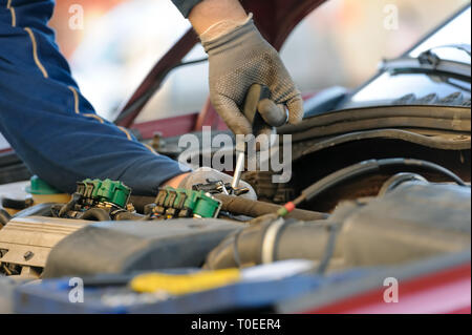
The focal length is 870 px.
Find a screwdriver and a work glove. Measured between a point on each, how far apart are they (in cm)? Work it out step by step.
Screwdriver: pixel (255, 124), depth: about 135.6 cm
Work glove: pixel (245, 71), depth: about 135.7 cm
Offset across the image: about 8.3 cm
Depth offset = 135.7 - 135.6 = 0.1 cm
Straight-line distance = sqrt(offset across the image^2 + depth offset^2) = sqrt(8.3^2 + 0.1^2) = 8.3 cm
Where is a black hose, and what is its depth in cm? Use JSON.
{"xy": [241, 207], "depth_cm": 123.9}
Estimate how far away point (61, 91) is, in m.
1.674
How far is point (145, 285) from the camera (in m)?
0.833
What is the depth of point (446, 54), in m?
1.772
